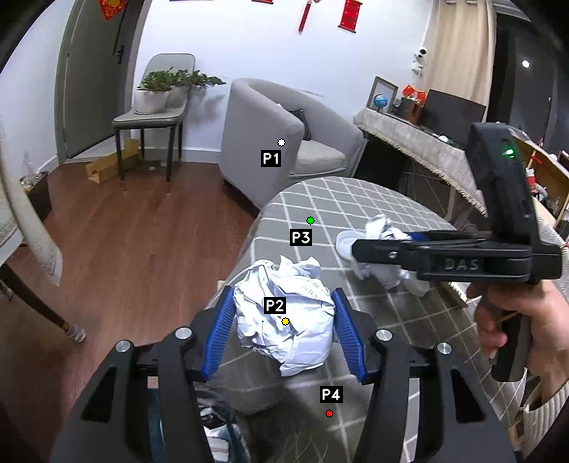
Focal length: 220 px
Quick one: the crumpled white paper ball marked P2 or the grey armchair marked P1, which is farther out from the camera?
The grey armchair

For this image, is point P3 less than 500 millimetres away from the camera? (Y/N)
Y

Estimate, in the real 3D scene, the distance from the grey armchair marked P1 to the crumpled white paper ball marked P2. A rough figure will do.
815 millimetres

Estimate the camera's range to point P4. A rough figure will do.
95 millimetres

